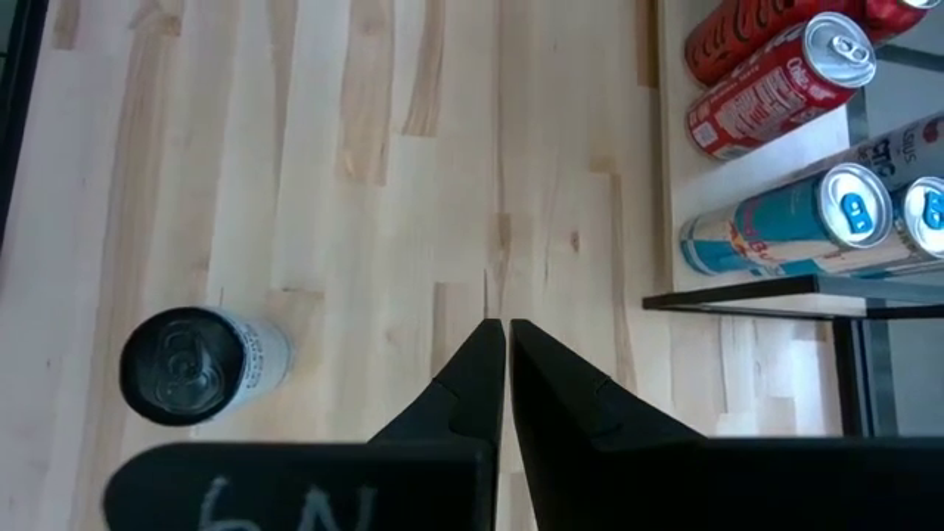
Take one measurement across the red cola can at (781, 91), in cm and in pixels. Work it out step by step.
Actual size: about 6.1 cm
Opposite edges: (761, 51), (799, 126)
Size in the image = sqrt((799 - 761)^2 + (126 - 51)^2) = 84 px
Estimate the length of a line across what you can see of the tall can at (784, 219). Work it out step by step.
Actual size: about 5.0 cm
Opposite edges: (778, 187), (793, 261)
Size in the image = sqrt((793 - 778)^2 + (261 - 187)^2) = 76 px
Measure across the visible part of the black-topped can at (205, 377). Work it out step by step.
Actual size: about 5.2 cm
Opposite edges: (205, 307), (205, 419)
Size in the image = 419 - 307 = 112 px
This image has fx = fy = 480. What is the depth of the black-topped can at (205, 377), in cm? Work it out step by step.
Distance = focal length * actual size / size in the image = 480 * 5.2 / 112 = 22.3 cm
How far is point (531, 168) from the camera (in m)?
0.442
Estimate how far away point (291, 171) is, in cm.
39.8
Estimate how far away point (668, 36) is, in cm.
44.4
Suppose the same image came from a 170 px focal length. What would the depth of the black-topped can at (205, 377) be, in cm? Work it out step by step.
Distance = focal length * actual size / size in the image = 170 * 5.2 / 112 = 7.9 cm
